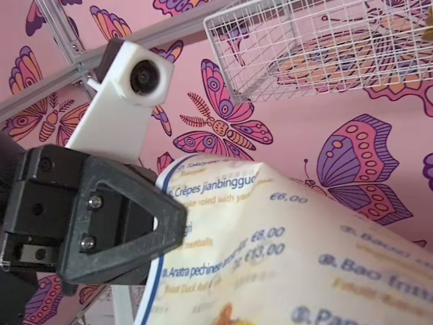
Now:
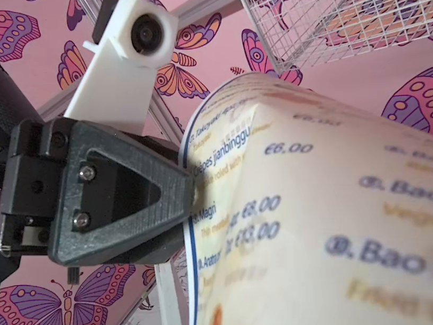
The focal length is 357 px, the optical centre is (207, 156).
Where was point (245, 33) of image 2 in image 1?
[204, 62]
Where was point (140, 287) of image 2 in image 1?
[76, 305]
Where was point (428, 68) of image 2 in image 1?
[361, 114]
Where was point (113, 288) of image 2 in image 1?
[46, 305]
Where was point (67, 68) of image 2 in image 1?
[21, 73]
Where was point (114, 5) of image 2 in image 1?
moved
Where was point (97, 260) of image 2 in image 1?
moved
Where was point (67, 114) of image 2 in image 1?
moved
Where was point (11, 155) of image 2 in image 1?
moved
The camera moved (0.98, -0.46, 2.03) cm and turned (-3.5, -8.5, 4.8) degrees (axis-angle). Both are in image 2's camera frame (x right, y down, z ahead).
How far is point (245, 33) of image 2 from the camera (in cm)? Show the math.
Match in image 1: (204, 62)
Lens distortion: small, but non-square pixels can throw off triangulation
Depth by eye ≈ 56.5 cm
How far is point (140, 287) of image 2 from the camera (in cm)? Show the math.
Match in image 1: (76, 305)
Lens distortion: small, but non-square pixels can throw off triangulation
Depth by eye ≈ 82.6 cm
